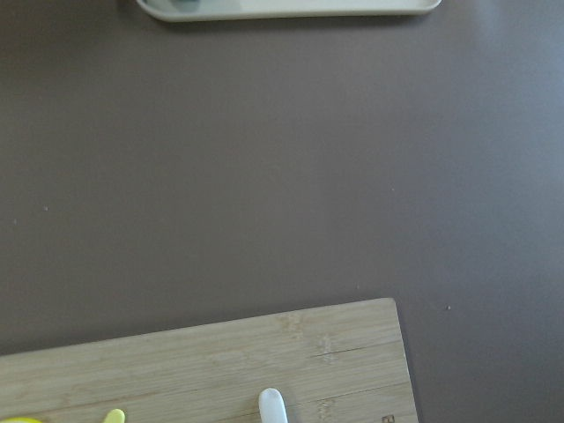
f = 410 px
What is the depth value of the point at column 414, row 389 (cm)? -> 29.8 cm.
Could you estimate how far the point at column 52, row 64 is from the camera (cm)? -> 30.6 cm.
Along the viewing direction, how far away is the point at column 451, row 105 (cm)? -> 37.2 cm.
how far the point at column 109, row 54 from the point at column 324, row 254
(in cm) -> 22.7 cm.
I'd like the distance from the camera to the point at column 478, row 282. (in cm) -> 33.4 cm.
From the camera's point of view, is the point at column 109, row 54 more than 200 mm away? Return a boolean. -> True
